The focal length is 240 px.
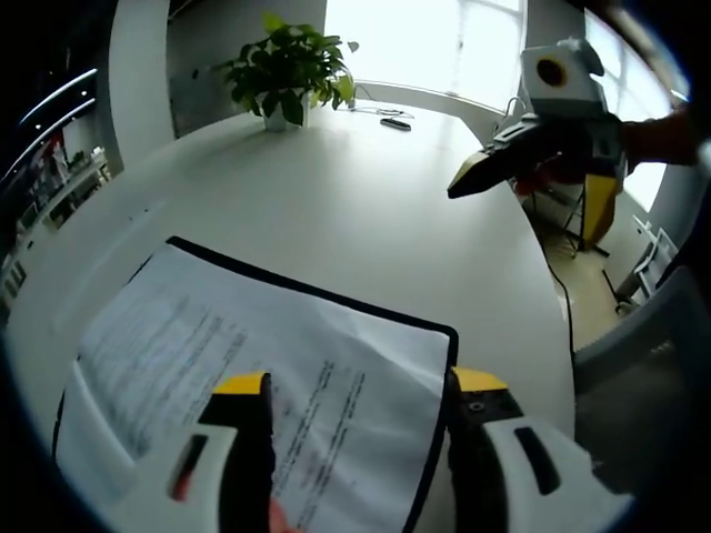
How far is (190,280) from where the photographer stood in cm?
17.0

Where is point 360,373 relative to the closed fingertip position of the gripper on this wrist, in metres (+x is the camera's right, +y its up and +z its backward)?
(-0.002, -0.004, -0.011)

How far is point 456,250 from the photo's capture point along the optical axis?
230 millimetres

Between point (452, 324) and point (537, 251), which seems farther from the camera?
point (537, 251)

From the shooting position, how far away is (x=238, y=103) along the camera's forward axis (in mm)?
493

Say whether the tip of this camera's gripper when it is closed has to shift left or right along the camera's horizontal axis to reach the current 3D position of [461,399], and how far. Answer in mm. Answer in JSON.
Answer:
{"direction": "right", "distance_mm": 38}

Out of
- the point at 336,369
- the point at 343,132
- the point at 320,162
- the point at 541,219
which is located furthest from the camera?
the point at 541,219

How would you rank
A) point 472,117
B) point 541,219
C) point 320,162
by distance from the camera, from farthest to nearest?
point 541,219, point 472,117, point 320,162

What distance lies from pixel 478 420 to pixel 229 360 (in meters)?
0.141

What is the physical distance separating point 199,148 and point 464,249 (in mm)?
705

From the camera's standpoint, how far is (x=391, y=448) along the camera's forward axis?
0.316 ft

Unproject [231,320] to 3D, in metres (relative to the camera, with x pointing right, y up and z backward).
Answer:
(-0.091, -0.038, -0.147)

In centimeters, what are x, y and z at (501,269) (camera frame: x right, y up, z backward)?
(15.2, -0.3, -21.5)

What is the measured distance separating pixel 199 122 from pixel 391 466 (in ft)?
11.417

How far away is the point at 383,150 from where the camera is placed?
0.445m

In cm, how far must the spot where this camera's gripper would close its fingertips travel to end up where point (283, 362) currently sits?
5.1

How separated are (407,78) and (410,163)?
1924 mm

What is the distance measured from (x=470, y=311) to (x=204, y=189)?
39.5 cm

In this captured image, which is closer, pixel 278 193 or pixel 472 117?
pixel 278 193

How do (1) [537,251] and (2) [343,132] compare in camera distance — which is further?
(2) [343,132]

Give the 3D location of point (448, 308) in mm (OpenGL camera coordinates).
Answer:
(73, -33, -178)

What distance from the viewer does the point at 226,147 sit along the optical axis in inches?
18.43

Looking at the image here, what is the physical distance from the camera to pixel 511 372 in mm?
136

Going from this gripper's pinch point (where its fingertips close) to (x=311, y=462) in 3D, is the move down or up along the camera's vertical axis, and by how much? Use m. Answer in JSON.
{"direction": "down", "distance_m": 0.043}

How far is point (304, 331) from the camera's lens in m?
0.146

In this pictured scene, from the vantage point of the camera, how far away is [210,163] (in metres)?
0.387

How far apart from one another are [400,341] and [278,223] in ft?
0.580
